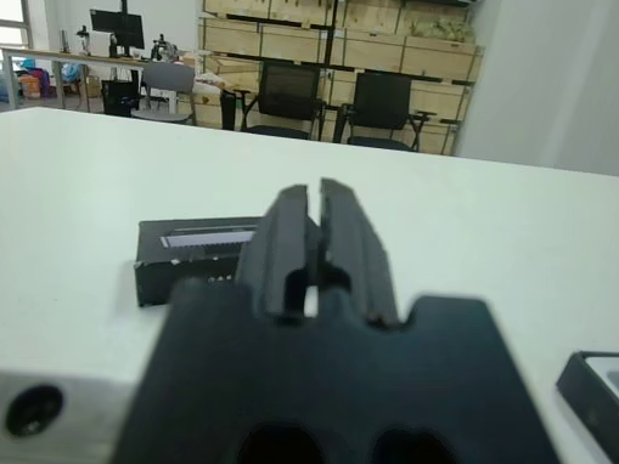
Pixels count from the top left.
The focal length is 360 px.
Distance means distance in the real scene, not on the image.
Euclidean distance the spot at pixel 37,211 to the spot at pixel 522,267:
14 inches.
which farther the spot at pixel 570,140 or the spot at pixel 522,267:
The spot at pixel 570,140.
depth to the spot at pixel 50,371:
5 inches.
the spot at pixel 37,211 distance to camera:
10 inches.
